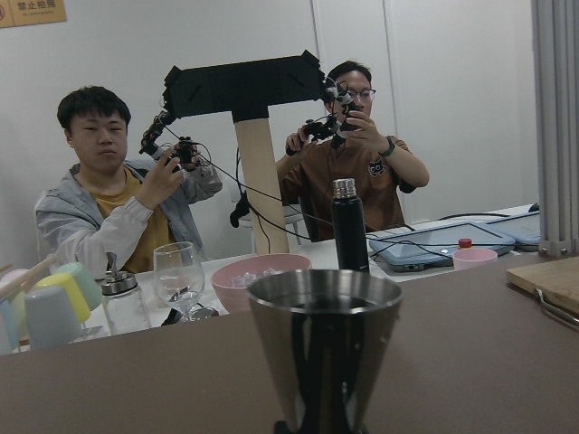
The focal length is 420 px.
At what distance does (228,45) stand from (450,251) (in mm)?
1934

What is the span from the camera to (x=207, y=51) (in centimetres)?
237.9

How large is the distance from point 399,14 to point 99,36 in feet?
5.598

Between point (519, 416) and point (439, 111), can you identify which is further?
point (439, 111)

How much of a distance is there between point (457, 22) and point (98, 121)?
7.373ft

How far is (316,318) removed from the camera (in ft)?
0.368

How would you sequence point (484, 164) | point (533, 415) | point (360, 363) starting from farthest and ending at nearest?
1. point (484, 164)
2. point (533, 415)
3. point (360, 363)

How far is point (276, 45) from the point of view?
2452 mm

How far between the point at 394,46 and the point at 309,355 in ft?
8.877

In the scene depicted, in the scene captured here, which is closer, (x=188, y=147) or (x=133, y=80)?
(x=188, y=147)

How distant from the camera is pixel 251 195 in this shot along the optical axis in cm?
117.5

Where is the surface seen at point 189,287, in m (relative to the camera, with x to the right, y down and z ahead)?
(-0.157, 0.106, 0.657)

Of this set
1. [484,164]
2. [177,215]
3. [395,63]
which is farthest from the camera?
[484,164]

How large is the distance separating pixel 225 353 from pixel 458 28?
8.817 ft

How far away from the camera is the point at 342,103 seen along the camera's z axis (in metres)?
1.270

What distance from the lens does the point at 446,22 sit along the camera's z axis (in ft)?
8.333

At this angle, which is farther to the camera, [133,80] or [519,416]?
[133,80]

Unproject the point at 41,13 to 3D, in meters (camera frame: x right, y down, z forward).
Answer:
(-1.290, -1.071, 2.167)

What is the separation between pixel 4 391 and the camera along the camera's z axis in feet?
1.552

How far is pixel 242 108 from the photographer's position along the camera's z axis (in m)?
1.147

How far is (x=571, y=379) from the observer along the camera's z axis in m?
0.361

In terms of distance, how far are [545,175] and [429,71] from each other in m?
2.191

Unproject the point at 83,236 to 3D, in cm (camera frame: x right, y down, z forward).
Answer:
(-56.9, 4.7, 116.1)
